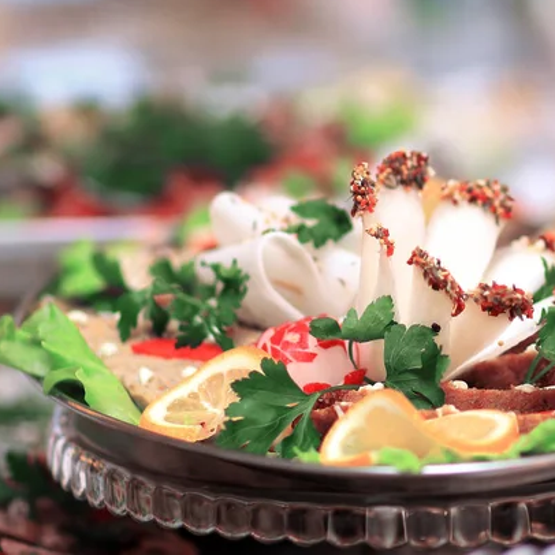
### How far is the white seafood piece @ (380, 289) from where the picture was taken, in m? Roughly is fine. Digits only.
0.69

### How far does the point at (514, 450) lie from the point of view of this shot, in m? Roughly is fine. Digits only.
0.61

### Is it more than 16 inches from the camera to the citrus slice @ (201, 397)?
yes

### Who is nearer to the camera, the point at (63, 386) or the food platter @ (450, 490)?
food platter @ (450, 490)

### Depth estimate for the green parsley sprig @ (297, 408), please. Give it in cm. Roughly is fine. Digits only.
65

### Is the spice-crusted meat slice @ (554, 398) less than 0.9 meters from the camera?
yes

